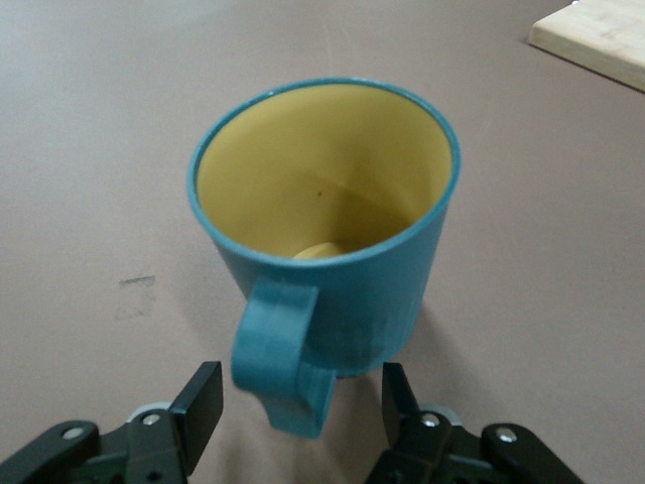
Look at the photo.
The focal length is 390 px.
> From fingertips to the board located at [595, 34], what's the distance?
1: 73 centimeters
2: 34 centimeters
2
> Figure out whether the cup located at [333, 223] lies left or right of the hand.
1: left
2: right
2
> In the image seen by the wrist camera, must the arm shift upward or downward to aim at the cup located at [333, 223]?
1: up
2: down
1
